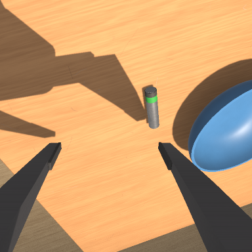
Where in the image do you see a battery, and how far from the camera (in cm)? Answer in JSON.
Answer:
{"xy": [152, 107], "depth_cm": 18.7}

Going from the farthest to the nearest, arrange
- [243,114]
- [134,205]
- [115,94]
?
[134,205] → [243,114] → [115,94]

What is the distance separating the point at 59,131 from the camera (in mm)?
184

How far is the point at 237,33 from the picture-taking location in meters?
0.177

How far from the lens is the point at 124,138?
216 millimetres

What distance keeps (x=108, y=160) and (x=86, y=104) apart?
0.278 feet

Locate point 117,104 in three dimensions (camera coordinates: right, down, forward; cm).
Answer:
(-0.8, -2.0, 18.5)

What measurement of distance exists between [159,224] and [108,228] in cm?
11.2

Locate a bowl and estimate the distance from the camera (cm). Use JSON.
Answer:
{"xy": [236, 126], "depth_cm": 25.8}

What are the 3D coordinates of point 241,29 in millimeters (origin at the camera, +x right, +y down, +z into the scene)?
(94, -80, 176)

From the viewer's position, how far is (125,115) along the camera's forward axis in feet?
0.644

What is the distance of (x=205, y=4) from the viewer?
6.01 inches

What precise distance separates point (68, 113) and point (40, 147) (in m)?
0.047

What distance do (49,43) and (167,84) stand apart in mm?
107

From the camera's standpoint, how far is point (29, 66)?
0.139 metres

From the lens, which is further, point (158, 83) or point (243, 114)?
point (243, 114)

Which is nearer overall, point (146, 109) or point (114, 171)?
point (146, 109)

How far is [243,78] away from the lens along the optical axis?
21.5 cm

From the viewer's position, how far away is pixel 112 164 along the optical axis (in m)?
0.240
